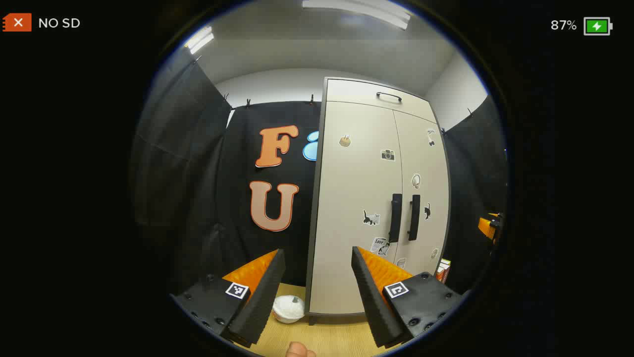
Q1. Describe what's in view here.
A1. A fisheye view past two gripper jaws with orange inner parts, facing a pale cabinet covered in stickers, with black curtains and the big letters F and U beside it.

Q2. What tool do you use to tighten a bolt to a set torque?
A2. a torque wrench

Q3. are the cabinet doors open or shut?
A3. shut

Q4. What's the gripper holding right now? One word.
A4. nothing

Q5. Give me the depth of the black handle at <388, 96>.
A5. 556 millimetres

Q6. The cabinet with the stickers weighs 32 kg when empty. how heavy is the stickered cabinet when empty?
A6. 32 kg

